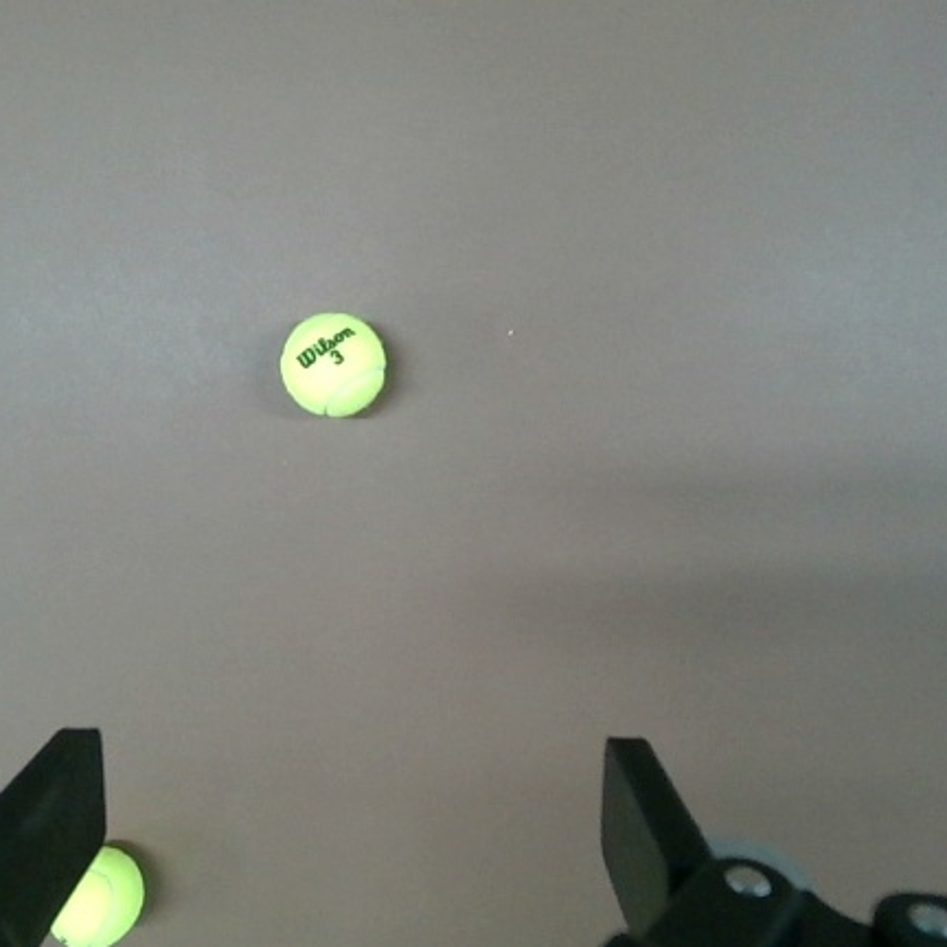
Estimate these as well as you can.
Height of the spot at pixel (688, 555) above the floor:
0 millimeters.
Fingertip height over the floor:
443 millimeters.
